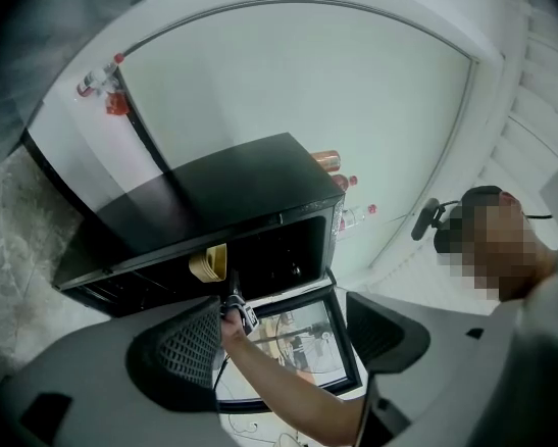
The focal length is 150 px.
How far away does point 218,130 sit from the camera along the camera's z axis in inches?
23.29

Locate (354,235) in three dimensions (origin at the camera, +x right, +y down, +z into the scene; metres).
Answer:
(0.817, 0.131, 1.557)

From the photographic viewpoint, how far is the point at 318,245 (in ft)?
1.103

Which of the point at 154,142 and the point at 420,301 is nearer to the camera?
the point at 154,142

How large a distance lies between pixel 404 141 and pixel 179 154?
1.344 meters

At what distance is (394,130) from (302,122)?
1.992 feet

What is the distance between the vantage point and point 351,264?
7.679ft

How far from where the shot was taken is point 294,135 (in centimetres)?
67.2

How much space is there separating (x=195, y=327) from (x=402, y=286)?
3.226 m

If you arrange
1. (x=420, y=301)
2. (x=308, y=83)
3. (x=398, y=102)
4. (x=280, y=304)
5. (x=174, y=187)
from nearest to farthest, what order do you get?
(x=174, y=187), (x=280, y=304), (x=308, y=83), (x=398, y=102), (x=420, y=301)

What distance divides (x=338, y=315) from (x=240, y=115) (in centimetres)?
82.6

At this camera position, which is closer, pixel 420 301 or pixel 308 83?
pixel 308 83

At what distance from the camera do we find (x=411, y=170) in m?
0.994

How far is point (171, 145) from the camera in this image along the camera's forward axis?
23.01 inches

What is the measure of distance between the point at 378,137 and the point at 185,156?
106.3 cm

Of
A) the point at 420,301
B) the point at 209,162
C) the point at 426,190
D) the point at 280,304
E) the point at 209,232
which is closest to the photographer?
the point at 209,232

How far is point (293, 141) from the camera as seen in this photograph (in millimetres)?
379

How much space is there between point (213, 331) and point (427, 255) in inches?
102.78

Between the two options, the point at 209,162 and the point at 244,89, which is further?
the point at 244,89

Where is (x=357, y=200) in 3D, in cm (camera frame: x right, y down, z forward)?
(62.8, -18.4, 113.7)

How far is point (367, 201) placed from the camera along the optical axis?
1.174 metres

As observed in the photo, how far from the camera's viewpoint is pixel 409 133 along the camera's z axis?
2.389 ft

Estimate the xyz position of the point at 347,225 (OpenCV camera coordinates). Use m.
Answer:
(0.211, 0.005, 0.450)
